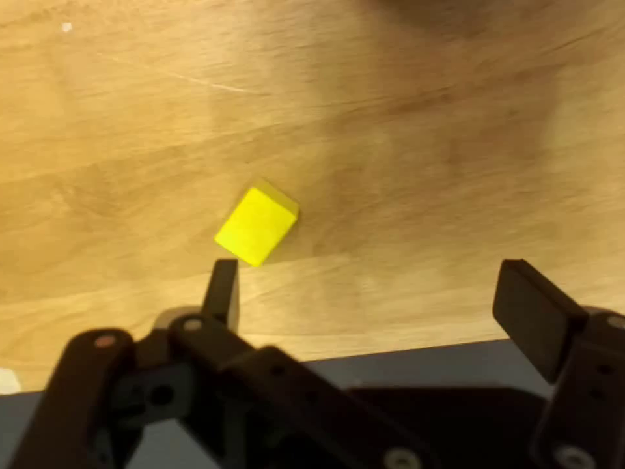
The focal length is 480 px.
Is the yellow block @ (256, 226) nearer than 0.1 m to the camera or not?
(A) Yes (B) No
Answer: B
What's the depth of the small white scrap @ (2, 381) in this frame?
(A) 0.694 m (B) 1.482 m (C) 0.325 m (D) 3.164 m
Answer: C
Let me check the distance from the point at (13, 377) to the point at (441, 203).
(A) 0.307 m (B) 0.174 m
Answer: A
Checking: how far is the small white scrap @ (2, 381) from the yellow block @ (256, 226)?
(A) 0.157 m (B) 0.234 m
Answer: B
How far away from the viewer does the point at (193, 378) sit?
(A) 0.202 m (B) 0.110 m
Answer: B
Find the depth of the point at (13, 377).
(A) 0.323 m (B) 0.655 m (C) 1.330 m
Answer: A
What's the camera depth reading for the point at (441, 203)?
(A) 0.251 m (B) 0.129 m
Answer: A
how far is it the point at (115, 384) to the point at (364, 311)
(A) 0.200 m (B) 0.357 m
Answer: A
